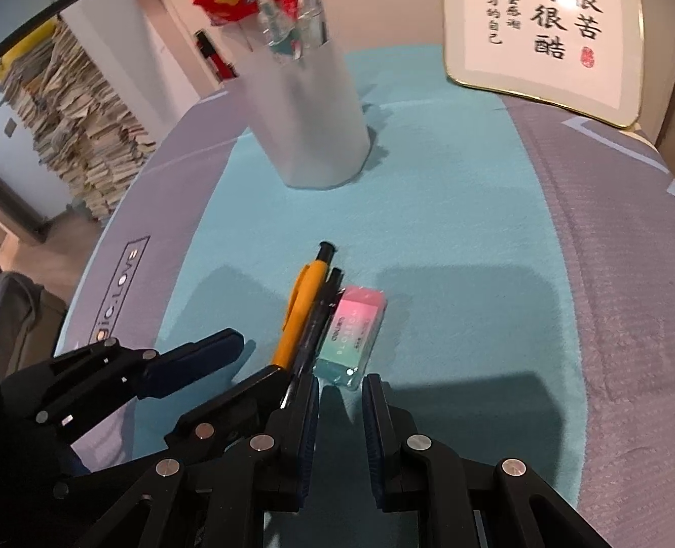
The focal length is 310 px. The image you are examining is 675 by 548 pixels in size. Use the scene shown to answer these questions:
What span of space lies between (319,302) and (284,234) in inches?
2.42

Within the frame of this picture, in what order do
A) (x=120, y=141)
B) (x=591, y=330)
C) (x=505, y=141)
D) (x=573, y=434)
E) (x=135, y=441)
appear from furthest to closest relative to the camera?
(x=120, y=141)
(x=505, y=141)
(x=135, y=441)
(x=591, y=330)
(x=573, y=434)

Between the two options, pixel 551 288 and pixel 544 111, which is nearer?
pixel 551 288

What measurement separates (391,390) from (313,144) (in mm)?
143

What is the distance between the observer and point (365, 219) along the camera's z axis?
0.601ft

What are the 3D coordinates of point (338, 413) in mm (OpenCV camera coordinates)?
(0, 62, 129)

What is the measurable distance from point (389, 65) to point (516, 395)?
0.345 meters

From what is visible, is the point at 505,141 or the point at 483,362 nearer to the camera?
the point at 483,362

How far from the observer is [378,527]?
9.7cm

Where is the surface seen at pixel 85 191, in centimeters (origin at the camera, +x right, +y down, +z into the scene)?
(-122.0, -43.7, 112.0)

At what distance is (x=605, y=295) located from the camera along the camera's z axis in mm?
117

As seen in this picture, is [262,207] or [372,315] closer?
[372,315]

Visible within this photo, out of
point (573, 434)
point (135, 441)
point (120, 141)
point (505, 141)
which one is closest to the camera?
point (573, 434)

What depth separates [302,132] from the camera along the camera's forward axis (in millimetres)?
169

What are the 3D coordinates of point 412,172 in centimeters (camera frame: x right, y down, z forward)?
(4.9, -6.7, 19.4)

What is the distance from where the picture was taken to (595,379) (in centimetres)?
10.0

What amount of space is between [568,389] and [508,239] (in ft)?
0.276

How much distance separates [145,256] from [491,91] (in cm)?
34.2

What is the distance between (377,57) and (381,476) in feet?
1.348

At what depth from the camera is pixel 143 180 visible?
1.049 feet

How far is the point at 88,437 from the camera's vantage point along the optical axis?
0.518ft

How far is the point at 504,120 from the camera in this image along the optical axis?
201 mm

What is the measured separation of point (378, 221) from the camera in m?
0.180
